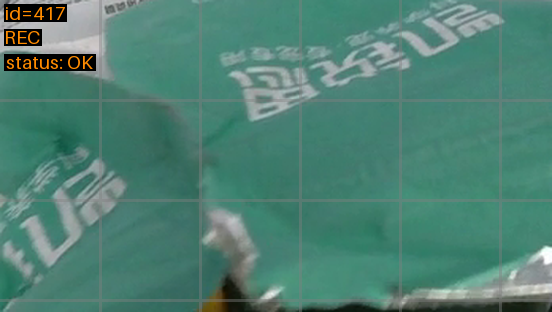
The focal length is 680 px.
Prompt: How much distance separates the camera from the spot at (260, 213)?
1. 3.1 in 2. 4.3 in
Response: 1

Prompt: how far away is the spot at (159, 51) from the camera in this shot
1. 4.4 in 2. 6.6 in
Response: 1

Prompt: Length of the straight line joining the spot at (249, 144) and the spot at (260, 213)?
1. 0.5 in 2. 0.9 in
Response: 1

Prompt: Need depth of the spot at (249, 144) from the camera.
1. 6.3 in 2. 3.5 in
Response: 2

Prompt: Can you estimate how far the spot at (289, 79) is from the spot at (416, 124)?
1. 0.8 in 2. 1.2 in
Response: 1

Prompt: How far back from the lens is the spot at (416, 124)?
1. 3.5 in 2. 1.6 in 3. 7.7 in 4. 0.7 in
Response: 1

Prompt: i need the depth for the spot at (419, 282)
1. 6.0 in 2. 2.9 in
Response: 2

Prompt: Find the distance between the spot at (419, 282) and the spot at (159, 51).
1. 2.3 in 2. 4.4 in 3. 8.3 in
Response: 1

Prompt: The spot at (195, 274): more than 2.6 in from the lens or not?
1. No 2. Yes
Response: 2

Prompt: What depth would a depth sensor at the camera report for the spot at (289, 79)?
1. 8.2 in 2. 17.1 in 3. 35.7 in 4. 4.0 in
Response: 4

